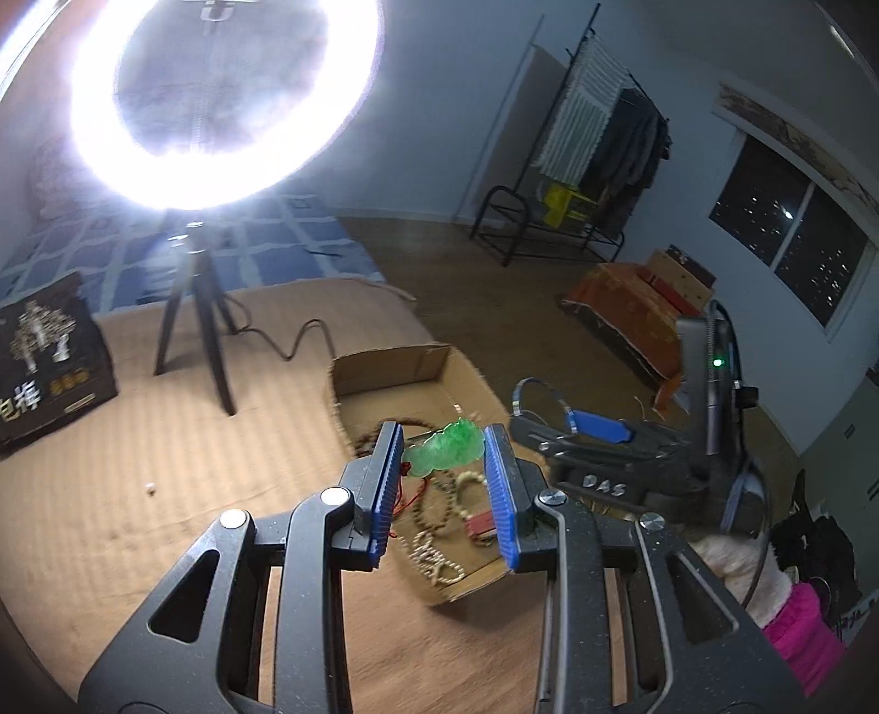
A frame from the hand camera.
Operator: How much jaw opening does the carved green jade pendant at 444,450 require, in mm? Number only.
Robot: 15
Operator: Which object has the greater depth, the open brown cardboard box at 384,364 or the carved green jade pendant at 444,450?
Robot: open brown cardboard box
